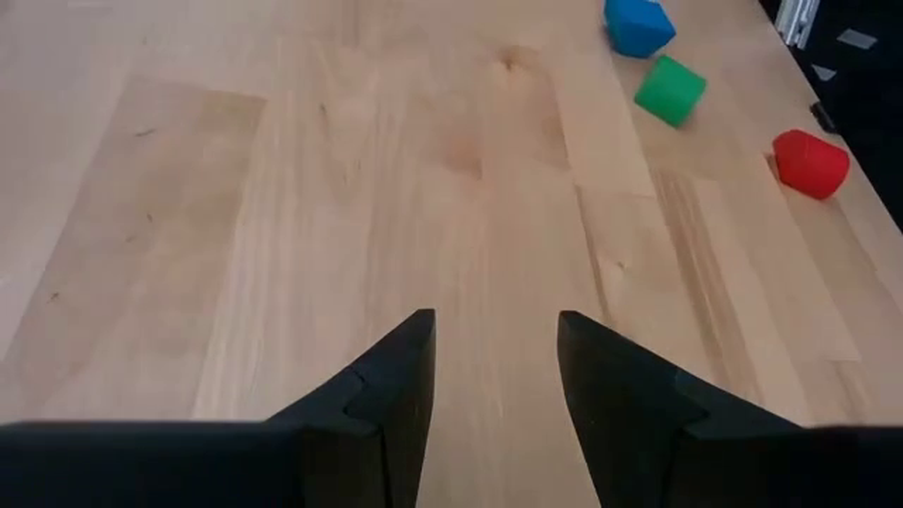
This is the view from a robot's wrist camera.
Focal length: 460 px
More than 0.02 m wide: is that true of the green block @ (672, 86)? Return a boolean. True
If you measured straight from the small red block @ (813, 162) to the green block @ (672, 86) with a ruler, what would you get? 0.094 m
